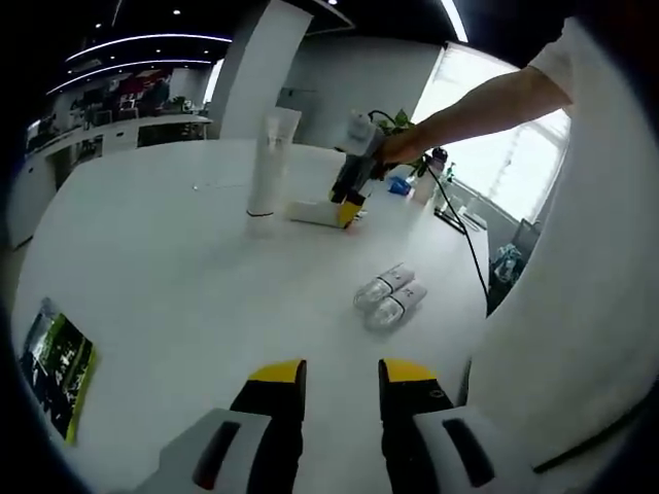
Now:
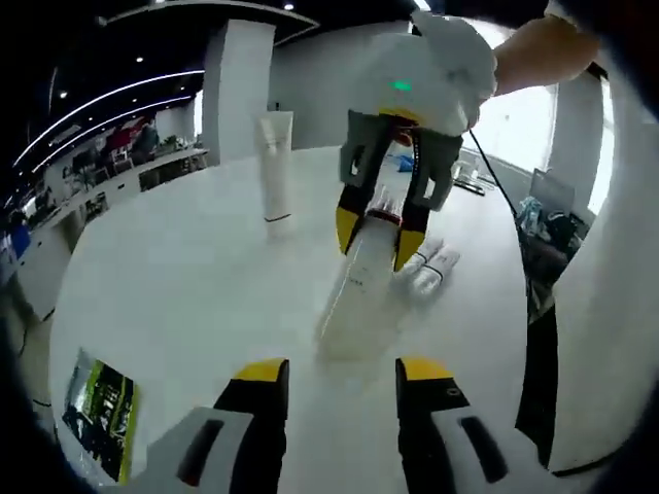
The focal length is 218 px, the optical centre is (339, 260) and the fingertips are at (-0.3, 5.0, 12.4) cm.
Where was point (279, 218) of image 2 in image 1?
[262, 215]
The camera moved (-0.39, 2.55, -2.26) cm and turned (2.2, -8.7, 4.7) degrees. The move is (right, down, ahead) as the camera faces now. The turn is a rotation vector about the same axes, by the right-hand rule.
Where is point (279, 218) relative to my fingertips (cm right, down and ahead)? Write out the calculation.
Same point in image 1: (262, 215)
Lens distortion: too large to triangulate
Depth ≈ 34.1 cm
Right of the camera ≈ -9.7 cm
Down from the camera ≈ -6.9 cm
From the fingertips = (right, down, depth) - fingertips = (-9.7, -6.9, 34.1) - (-0.3, 5.0, 12.4) = (-9.4, -11.9, 21.7) cm
Would closing now pinch that exact spot? no
